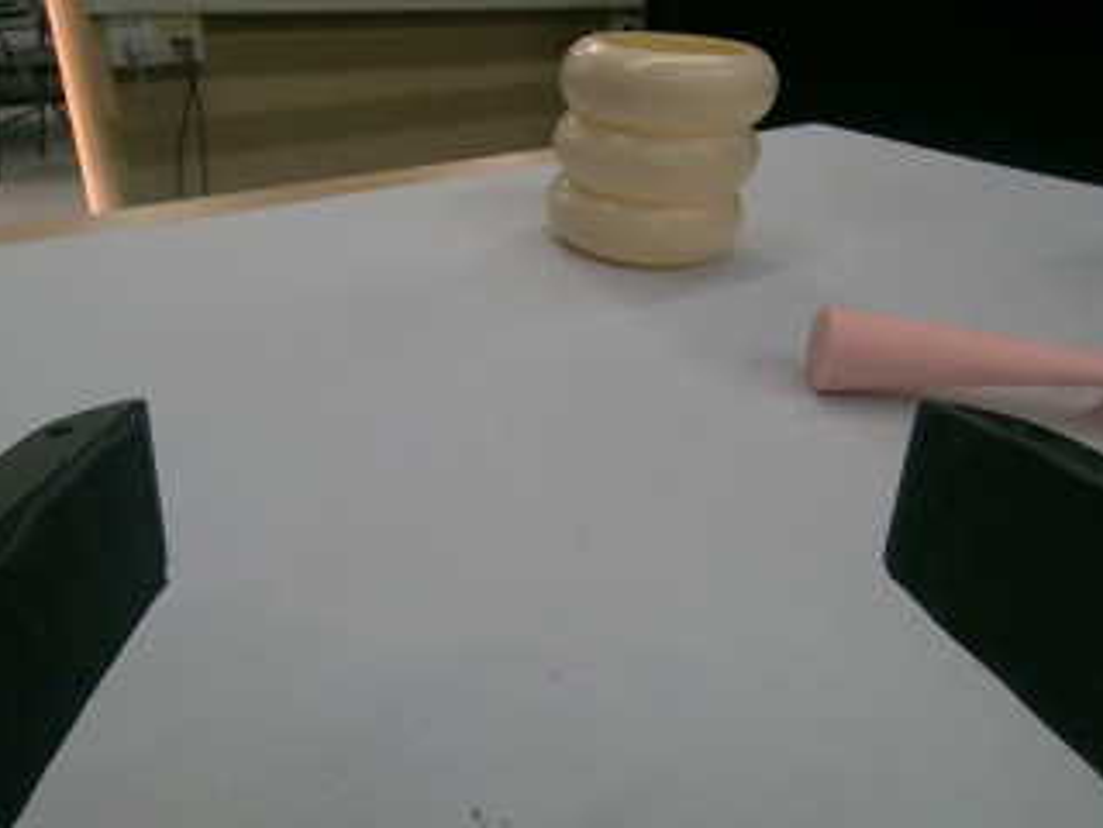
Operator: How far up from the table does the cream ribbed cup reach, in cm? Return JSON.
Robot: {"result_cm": 9.9}
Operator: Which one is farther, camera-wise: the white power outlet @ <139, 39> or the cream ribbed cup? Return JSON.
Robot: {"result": "white power outlet"}
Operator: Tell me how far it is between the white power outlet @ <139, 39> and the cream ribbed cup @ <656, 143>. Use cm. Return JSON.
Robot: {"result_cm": 134.7}
